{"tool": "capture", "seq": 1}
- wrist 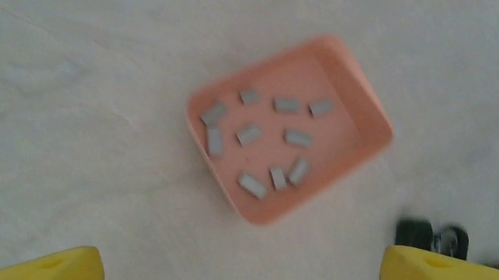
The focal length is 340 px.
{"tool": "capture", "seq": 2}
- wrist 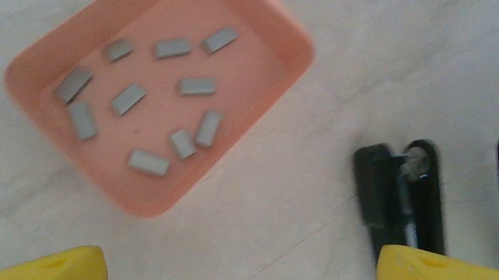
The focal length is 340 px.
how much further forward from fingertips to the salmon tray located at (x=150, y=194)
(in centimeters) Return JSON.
{"estimate_cm": 13.4}
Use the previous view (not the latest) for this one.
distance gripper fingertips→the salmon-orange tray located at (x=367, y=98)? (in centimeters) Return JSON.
{"estimate_cm": 29.4}
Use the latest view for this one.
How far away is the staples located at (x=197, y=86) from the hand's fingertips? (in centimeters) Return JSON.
{"estimate_cm": 18.8}
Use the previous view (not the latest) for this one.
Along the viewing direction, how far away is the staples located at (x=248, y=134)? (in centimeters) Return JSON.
{"estimate_cm": 33.4}
